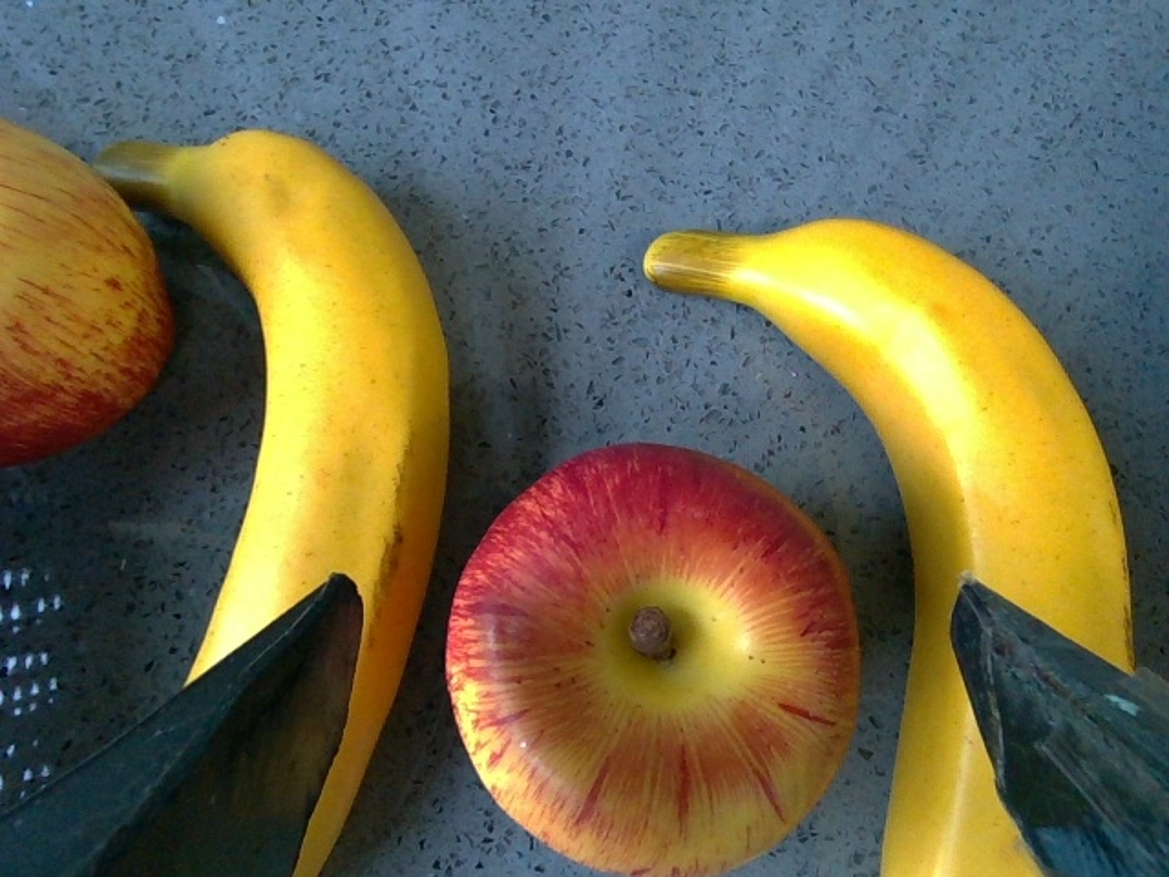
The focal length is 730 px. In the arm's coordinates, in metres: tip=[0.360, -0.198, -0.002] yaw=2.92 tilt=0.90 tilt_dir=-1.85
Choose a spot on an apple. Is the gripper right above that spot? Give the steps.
Apple: at (654, 649)
Going straight down, the gripper lands at: (632, 613)
Error right in the image ≈ 0.004 m
Error up in the image ≈ -0.005 m
Image right, in the arm's axes = (cos(yaw), sin(yaw)) = (cos(2.92), sin(2.92)) = (-0.976, 0.220)
Image up, in the arm's axes = (-sin(yaw), cos(yaw)) = (-0.220, -0.976)
Move = error right · image right + error up · image up = 0.004 · (-0.976, 0.220) + (-0.005) · (-0.220, -0.976) = (-0.003, 0.006) m
Target = tip + move = (0.360, -0.198) + (-0.003, 0.006) = (0.357, -0.192) m
Length of the move = √((-0.003)² + 0.006²) = 0.007 m
Lined up (within 0.02 m)? 0.007 < 0.02, so yes
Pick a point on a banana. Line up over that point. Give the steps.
Banana: at (968, 397)
Going straight down, the gripper lands at: (632, 613)
Error right in the image ≈ 0.074 m
Error up in the image ≈ 0.048 m
Image right, in the arm's axes = (cos(yaw), sin(yaw)) = (cos(2.92), sin(2.92)) = (-0.976, 0.220)
Image up, in the arm's axes = (-sin(yaw), cos(yaw)) = (-0.220, -0.976)
Move = error right · image right + error up · image up = 0.074 · (-0.976, 0.220) + 0.048 · (-0.220, -0.976) = (-0.083, -0.031) m
Target = tip + move = (0.360, -0.198) + (-0.083, -0.031) = (0.277, -0.229) m
Length of the move = √((-0.083)² + (-0.031)²) = 0.089 m
Lined up before moving (within 0.02 m)? 0.089 ≥ 0.02, so no
